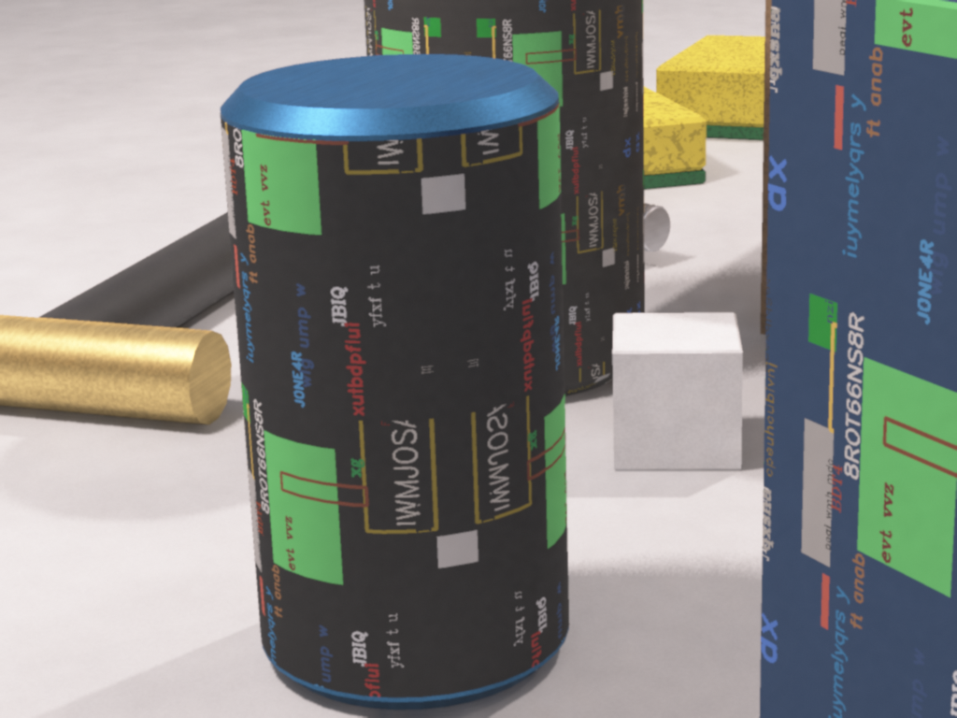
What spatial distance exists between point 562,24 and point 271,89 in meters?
0.17

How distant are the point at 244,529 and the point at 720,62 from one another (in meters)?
0.48

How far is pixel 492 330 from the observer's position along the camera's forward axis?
0.35 metres

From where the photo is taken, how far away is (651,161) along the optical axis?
0.78 meters

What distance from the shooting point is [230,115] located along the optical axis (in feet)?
1.17

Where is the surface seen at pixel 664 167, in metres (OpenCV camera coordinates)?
(0.077, -0.079, 0.784)

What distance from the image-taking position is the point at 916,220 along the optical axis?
0.630 feet

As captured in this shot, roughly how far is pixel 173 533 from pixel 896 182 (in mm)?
303

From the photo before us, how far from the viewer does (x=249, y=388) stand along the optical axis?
0.37 m

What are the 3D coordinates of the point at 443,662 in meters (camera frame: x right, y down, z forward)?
(-0.007, 0.060, 0.372)

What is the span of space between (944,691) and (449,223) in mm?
164

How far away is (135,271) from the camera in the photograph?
599 millimetres

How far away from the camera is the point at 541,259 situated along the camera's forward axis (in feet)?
1.19

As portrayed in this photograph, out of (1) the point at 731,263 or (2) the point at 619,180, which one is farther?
(1) the point at 731,263

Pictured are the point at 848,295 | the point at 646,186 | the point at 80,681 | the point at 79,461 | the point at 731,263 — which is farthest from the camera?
the point at 646,186

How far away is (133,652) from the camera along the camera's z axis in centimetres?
40.7
